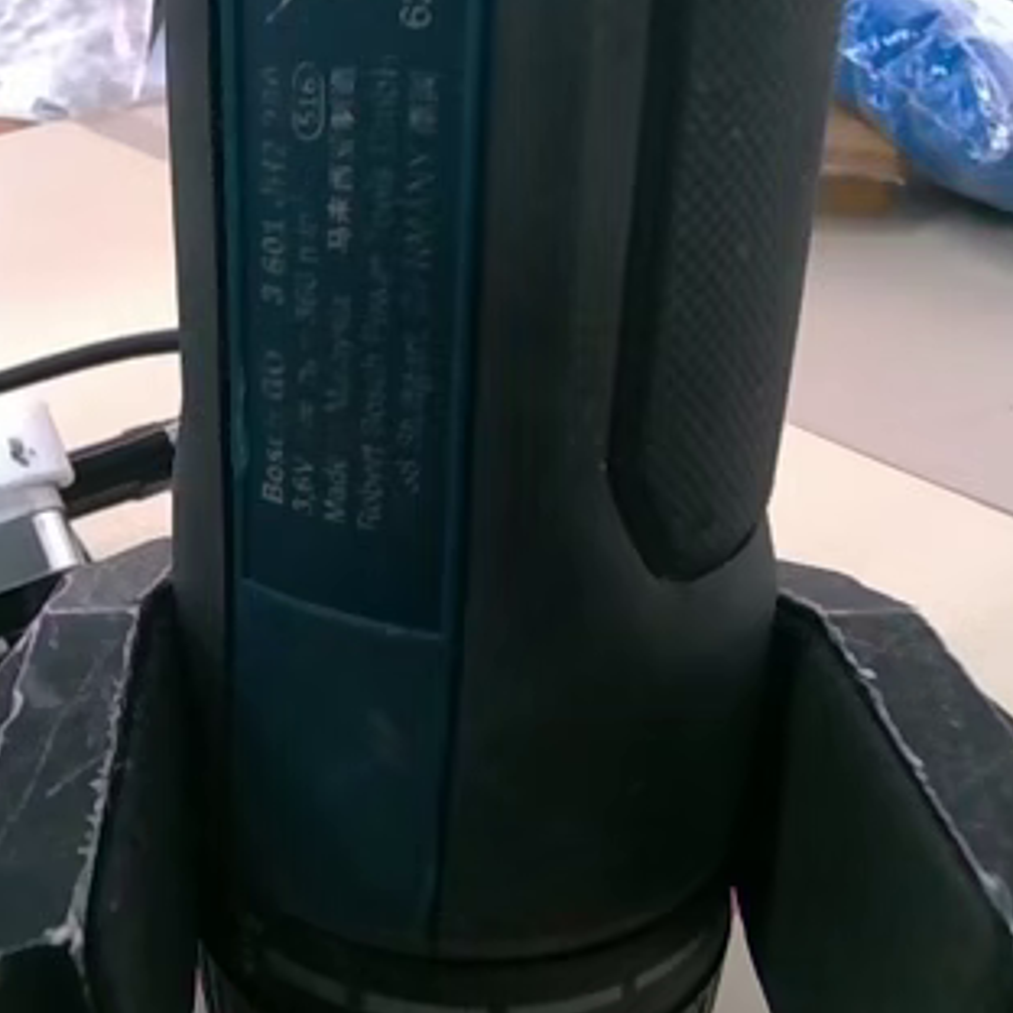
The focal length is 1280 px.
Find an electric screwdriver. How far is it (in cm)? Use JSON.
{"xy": [501, 21], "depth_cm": 5.8}
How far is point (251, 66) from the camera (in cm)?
6.2
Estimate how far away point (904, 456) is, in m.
0.41
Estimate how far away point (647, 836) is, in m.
0.07
